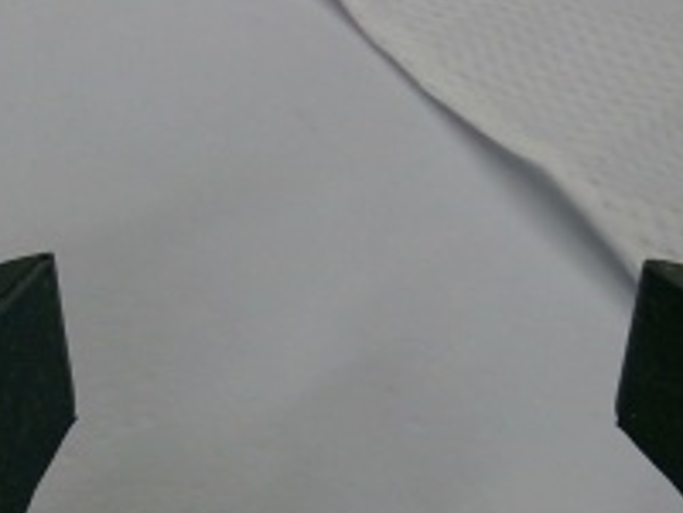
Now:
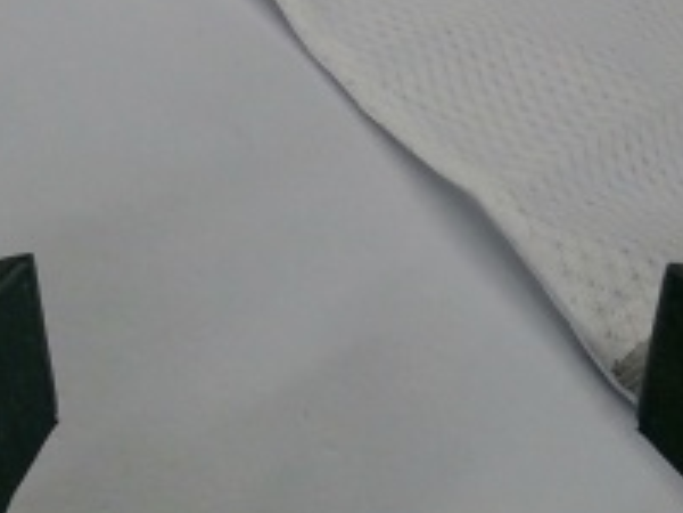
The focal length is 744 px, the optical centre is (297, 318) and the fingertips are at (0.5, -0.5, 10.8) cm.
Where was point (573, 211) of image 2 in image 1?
[643, 181]
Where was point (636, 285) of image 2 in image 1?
out of view
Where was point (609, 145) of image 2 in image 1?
[674, 114]
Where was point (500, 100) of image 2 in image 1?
[561, 74]
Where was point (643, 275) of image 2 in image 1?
out of view
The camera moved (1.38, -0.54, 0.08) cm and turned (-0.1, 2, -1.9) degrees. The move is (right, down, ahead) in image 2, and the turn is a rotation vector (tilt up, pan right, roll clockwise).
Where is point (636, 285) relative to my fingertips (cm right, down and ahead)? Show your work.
In image 1: out of view, so can't triangulate
Depth ≈ 20.9 cm
Right of the camera = (x - centre x) · depth / focal length = (636 - 297) · 20.9 / 744 = 9.5 cm
Down from the camera = (y - centre y) · depth / focal length = (285 - 318) · 20.9 / 744 = -0.9 cm
From the fingertips = (right, down, depth) - fingertips = (9.5, -0.9, 20.9) - (0.5, -0.5, 10.8) = (9.0, -0.4, 10.1) cm
Between the fingers? no
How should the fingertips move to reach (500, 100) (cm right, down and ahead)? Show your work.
In image 1: (561, 74)
Lens distortion: small
Without the rotation = (561, 74) rotated by (0.1, -2, 1.9) degrees = (540, 84)
Disparity in x = 540 - 500 = 40 px
Pixels from centre = 540 - 297 = 243 px
Depth = (focal length · move right - pixels from centre · move ahead) / disparity = (744 · 1.38 - 243 · 0.08) / 40 = (1026.72 - 19.44) / 40 = 1007.28 / 40 = 25.2 cm
Right of the camera = (x - centre x) · depth / focal length = (500 - 297) · 25.2 / 744 = 6.9 cm
Down from the camera = (y - centre y) · depth / focal length = (100 - 318) · 25.2 / 744 = -7.4 cm
From the fingertips = (right, down, depth) - fingertips = (6.9, -7.4, 25.2) - (0.5, -0.5, 10.8) = (6.4, -6.9, 14.4) cm
Between the fingers? no
